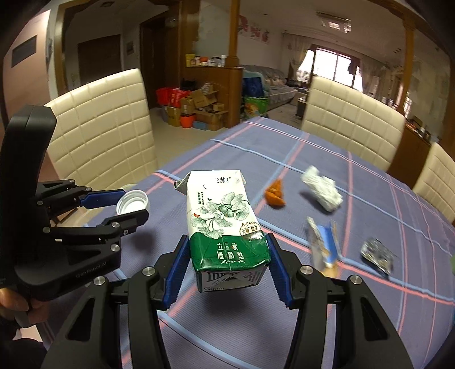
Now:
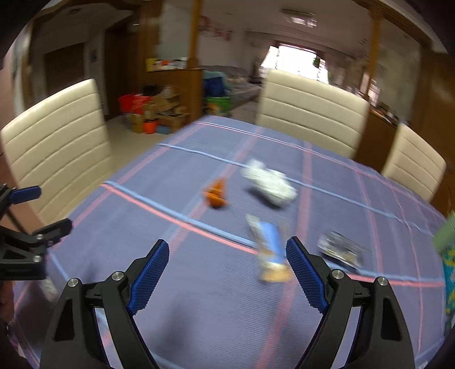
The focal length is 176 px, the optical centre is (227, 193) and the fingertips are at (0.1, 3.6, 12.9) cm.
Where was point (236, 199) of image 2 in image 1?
[291, 200]
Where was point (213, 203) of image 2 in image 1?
[272, 202]
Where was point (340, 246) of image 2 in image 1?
[377, 252]
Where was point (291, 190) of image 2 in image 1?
[340, 198]
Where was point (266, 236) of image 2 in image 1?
[322, 238]
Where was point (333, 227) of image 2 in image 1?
[375, 235]
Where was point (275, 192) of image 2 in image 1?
[329, 198]
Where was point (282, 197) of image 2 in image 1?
[334, 204]
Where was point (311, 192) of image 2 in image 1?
[354, 200]
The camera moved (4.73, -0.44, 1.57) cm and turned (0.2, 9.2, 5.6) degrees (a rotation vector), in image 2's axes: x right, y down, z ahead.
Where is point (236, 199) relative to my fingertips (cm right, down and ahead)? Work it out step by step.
Match in image 1: (291, 200)
Lens distortion: too large to triangulate
Depth by eye ≈ 27.4 cm
Right of the camera = (x − centre x) × depth / focal length = (236 − 227) × 27.4 / 176 = 1.4 cm
Down from the camera = (y − centre y) × depth / focal length = (199 − 193) × 27.4 / 176 = 0.9 cm
From the fingertips = (right, down, depth) − fingertips = (1.4, 0.9, 27.4) − (0.1, 3.6, 12.9) = (1.3, -2.7, 14.5) cm
If I closed now, would that point be between the fingertips? no
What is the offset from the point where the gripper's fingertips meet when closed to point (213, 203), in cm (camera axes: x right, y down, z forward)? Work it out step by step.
Match in image 1: (272, 202)
Lens distortion: small
Without the rotation = (272, 202) rotated by (-0.2, -9.2, -5.6) degrees = (244, 199)
Shift in x = 244 − 213 = 31 px
Pixels from centre = 244 − 227 = 17 px
Depth = (focal length × move right − pixels from centre × move ahead) / shift = (176 × 4.73 − 17 × 1.57) / 31 = (832.48 − 26.69) / 31 = 805.79 / 31 = 26.0 cm
Right of the camera = (x − centre x) × depth / focal length = (213 − 227) × 26.0 / 176 = -2.1 cm
Down from the camera = (y − centre y) × depth / focal length = (203 − 193) × 26.0 / 176 = 1.5 cm
From the fingertips = (right, down, depth) − fingertips = (-2.1, 1.5, 26.0) − (0.1, 3.6, 12.9) = (-2.2, -2.1, 13.1) cm
If I closed now, would that point be between the fingertips? no
